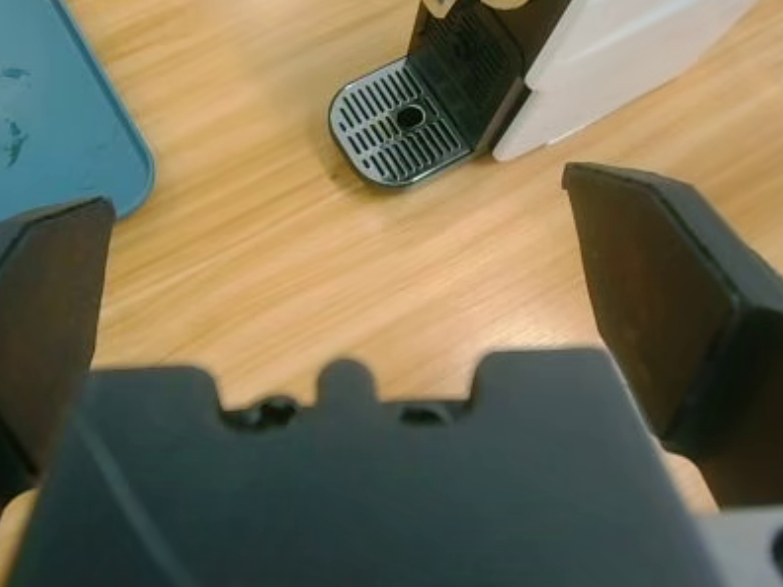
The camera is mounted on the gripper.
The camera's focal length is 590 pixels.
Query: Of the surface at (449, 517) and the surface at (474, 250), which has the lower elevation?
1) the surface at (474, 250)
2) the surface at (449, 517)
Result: 1
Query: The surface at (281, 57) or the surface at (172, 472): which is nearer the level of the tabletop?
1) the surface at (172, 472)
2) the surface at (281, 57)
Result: 2
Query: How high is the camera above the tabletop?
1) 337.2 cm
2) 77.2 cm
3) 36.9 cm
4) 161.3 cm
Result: 3
